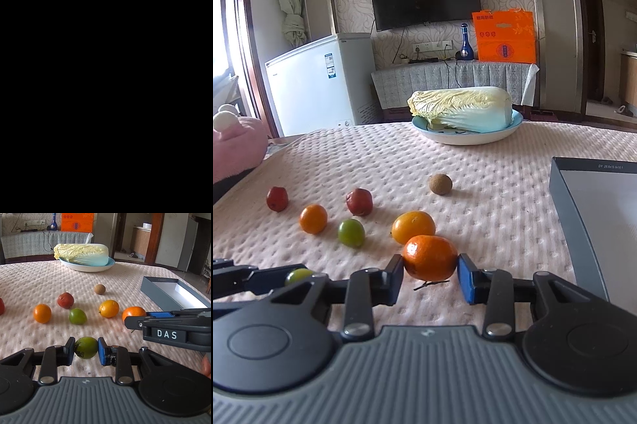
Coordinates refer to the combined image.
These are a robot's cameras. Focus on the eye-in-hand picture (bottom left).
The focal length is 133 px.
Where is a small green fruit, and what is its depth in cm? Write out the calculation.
Location: (85, 348)
Edge pixels: (86, 336), (86, 359)
Size in the image = 359 − 336 = 23 px
Physical size ≈ 2.4 cm
Depth = focal length × physical size / size in the image = 133 × 2.4 / 23 = 13.9 cm
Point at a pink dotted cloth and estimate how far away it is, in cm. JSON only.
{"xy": [15, 283], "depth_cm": 32.1}
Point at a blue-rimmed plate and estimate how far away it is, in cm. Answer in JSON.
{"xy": [86, 268], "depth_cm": 39.6}
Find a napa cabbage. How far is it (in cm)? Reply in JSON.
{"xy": [81, 253], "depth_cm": 41.6}
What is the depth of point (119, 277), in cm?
41.4
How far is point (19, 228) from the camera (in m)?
1.588
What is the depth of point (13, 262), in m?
1.543
